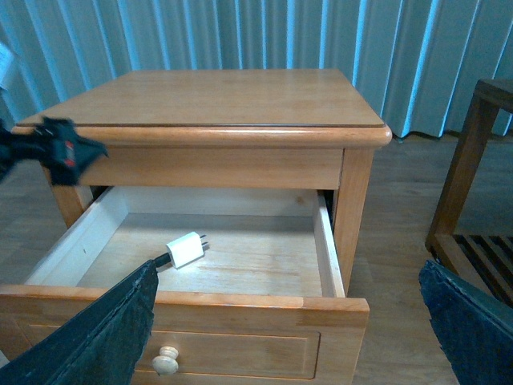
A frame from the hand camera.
How much approach distance remains between the fingertips and the pale round knob located at 164,362? I need it in m. Just the number.
0.087

Say whether the pale round knob located at 164,362 is left of the gripper. Write 1 for yes and 0 for no.
1

In the wrist cam view, is the pale round knob located at 164,362 up or down from where the gripper points, and by how much? I need it in m. Just the number. Count down as positive.
0.188

